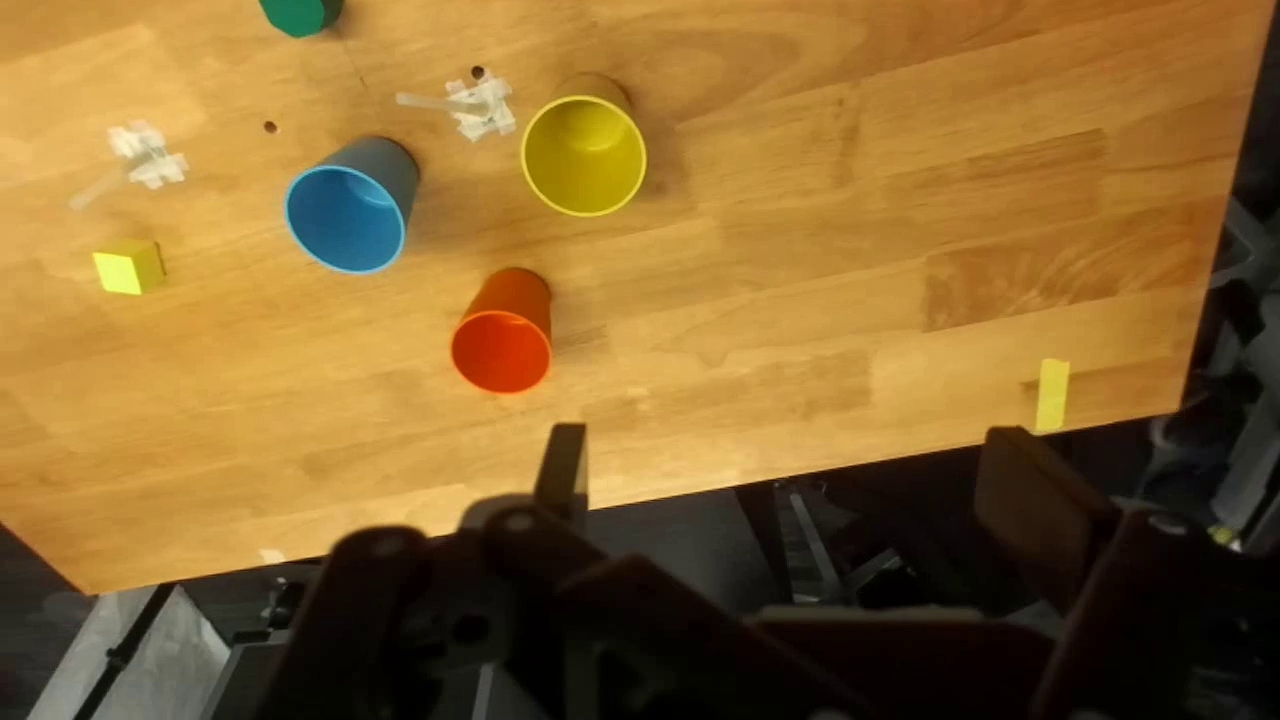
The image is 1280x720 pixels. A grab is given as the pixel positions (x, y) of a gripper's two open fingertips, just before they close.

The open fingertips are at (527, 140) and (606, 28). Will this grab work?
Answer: No

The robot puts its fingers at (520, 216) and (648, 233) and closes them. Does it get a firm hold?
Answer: No

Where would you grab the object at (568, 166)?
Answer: [[519, 124], [654, 157]]

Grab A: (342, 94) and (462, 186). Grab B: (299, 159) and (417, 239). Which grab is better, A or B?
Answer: B

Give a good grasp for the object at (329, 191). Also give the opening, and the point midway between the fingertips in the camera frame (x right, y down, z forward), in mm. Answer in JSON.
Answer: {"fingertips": [[299, 158], [415, 242]], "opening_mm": 90, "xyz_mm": [-195, -112, 504]}

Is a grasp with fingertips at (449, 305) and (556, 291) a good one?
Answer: Yes

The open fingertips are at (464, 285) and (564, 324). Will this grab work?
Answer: Yes

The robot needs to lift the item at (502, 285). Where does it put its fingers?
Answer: [[459, 279], [570, 326]]

